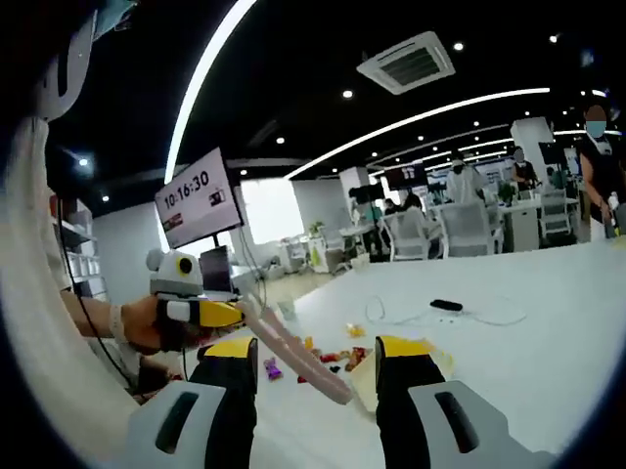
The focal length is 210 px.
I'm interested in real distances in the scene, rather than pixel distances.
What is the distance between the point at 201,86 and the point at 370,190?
3535 millimetres

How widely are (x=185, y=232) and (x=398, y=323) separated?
103.7 cm

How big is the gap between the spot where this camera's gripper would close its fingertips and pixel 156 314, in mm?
245

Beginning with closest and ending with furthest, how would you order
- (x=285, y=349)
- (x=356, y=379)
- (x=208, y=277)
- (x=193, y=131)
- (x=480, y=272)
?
1. (x=285, y=349)
2. (x=356, y=379)
3. (x=480, y=272)
4. (x=208, y=277)
5. (x=193, y=131)

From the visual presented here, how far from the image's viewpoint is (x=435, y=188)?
16.413 feet

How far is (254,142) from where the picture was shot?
3.655 meters

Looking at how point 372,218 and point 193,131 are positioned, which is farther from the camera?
point 372,218

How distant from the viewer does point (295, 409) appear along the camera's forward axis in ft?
1.049

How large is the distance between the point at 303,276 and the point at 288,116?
10.875 feet

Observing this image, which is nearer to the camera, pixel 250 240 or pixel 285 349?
pixel 285 349

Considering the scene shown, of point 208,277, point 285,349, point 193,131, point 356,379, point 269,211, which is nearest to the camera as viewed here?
point 285,349

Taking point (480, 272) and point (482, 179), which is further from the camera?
point (482, 179)

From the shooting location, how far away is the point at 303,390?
0.379 meters

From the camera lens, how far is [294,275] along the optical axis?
492.4cm

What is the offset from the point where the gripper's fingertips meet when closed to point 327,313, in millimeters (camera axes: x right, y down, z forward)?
(29, 221, 646)

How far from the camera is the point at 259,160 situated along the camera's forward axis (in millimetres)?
4428

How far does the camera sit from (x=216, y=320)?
18.0 cm

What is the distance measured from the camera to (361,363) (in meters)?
0.391

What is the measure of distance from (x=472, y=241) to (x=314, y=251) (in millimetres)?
3365

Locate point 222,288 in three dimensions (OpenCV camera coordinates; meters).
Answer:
(-0.469, 0.232, 0.940)

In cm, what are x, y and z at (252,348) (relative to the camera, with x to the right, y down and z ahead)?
(-3.2, 5.4, 9.2)

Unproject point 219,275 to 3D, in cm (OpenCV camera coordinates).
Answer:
(-48.9, 16.6, 95.4)

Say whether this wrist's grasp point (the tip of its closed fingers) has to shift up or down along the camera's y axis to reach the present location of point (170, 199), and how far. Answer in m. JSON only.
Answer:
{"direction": "up", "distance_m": 0.282}

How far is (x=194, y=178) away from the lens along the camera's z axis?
809mm

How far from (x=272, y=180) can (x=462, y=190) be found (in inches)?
197.93

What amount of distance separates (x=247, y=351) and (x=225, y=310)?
0.375 ft

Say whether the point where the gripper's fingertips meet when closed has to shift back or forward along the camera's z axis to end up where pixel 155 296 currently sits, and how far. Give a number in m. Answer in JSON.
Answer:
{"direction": "forward", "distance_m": 0.089}
